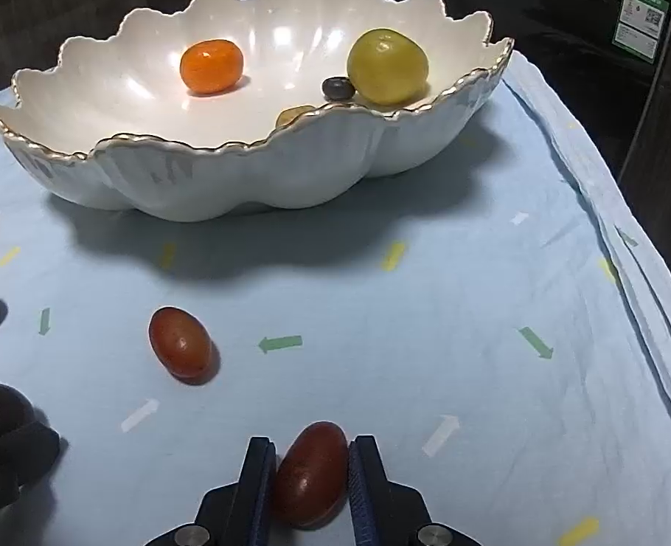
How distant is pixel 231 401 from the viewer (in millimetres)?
138

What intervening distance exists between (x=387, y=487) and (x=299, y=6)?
0.35 meters

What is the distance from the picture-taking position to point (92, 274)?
0.18 metres

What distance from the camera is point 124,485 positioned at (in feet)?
0.38

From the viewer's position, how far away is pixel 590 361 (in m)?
0.14

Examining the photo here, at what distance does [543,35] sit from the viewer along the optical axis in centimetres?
38.6

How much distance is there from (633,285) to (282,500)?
0.541 ft

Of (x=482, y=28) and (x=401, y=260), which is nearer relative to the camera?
(x=401, y=260)

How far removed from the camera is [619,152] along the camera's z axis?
1.244ft

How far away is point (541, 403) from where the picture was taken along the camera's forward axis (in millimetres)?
133

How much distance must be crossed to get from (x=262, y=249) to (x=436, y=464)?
11.1 cm

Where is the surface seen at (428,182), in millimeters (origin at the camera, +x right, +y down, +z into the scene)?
(46, -45, 218)

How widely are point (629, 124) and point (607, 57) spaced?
0.220 feet

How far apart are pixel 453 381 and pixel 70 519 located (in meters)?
0.13

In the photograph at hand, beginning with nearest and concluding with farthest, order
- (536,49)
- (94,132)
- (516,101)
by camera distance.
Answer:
(94,132)
(516,101)
(536,49)

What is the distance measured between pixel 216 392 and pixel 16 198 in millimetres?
205

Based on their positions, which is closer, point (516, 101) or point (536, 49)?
point (516, 101)

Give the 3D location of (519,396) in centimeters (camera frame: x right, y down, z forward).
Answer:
(6.0, 3.8, 13.5)

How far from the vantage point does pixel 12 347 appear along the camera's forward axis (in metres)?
0.15

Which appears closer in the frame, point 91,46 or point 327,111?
point 327,111

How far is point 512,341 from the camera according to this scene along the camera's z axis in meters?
0.15

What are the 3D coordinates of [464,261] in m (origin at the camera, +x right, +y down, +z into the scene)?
(0.052, -0.005, 0.179)

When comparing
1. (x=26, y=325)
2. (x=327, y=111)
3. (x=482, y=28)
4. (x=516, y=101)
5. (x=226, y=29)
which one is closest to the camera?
(x=327, y=111)
